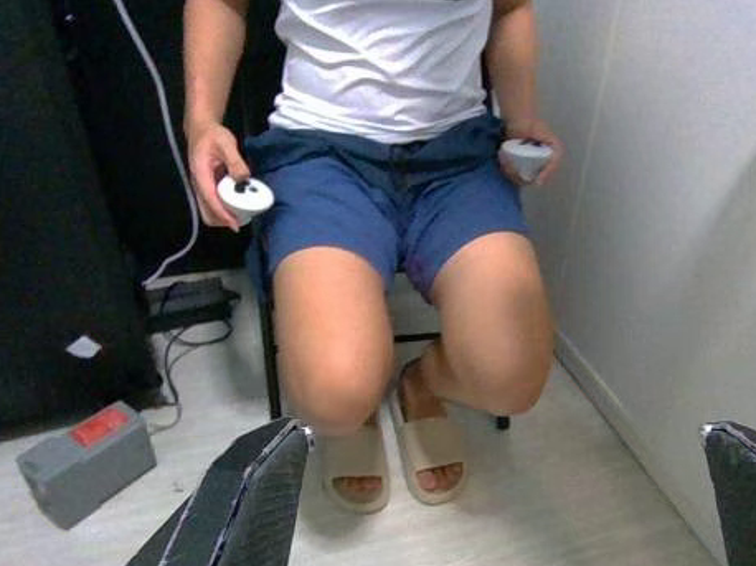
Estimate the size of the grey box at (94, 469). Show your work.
Physical size ≈ 13.4 cm
Endpoints: (68, 427), (112, 497)
Size in pixels = √((112 - 68)² + (497 - 427)²) = 83 px
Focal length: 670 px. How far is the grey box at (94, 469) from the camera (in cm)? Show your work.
Distance from the camera = focal length · physical size / size in pixels = 670 · 13.4 / 83 = 108.2 cm
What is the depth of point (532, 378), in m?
0.820
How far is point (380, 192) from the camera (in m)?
0.902
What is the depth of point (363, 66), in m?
0.867
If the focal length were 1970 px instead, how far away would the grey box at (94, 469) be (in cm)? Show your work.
Distance from the camera = focal length · physical size / size in pixels = 1970 · 13.4 / 83 = 318.0 cm
